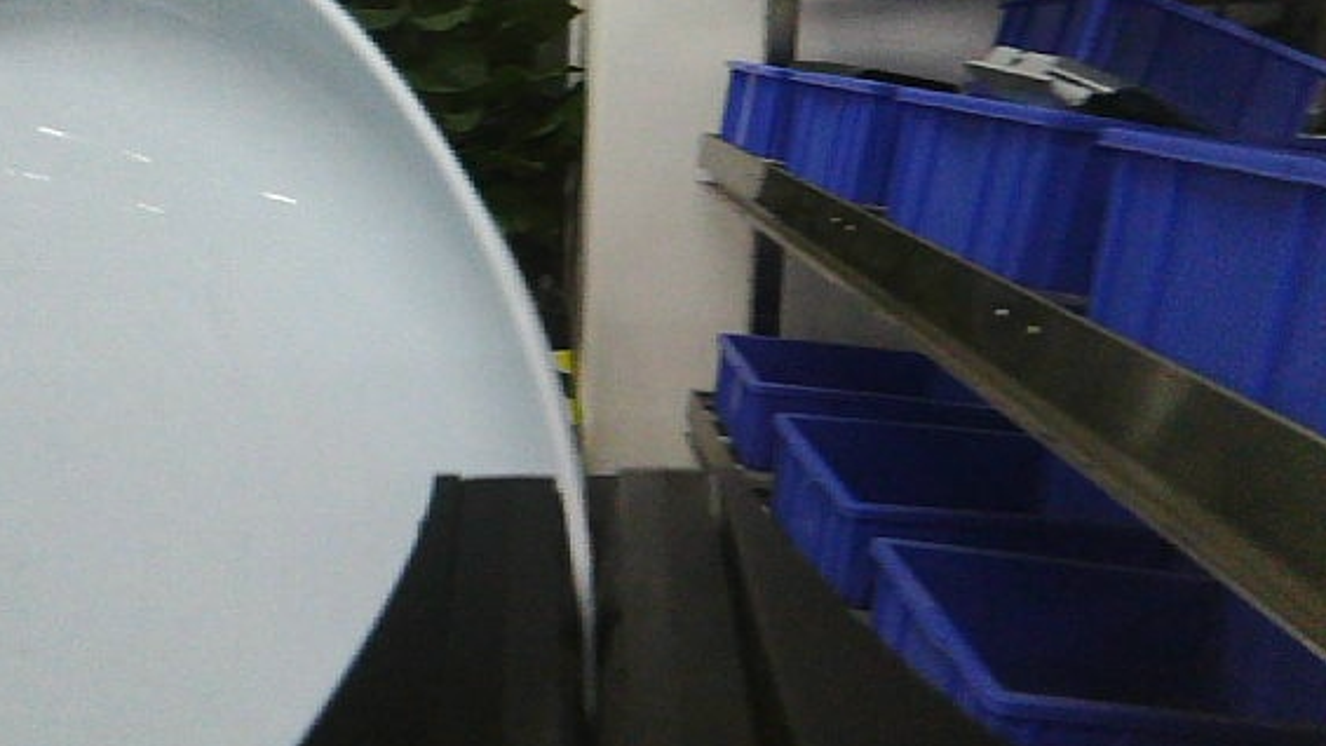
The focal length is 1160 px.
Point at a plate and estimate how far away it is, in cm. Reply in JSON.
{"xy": [179, 303], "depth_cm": 15.9}
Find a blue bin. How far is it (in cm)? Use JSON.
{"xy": [1212, 268], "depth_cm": 76.5}
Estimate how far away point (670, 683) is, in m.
0.09
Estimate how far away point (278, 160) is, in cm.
15.8
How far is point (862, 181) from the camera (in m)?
1.41
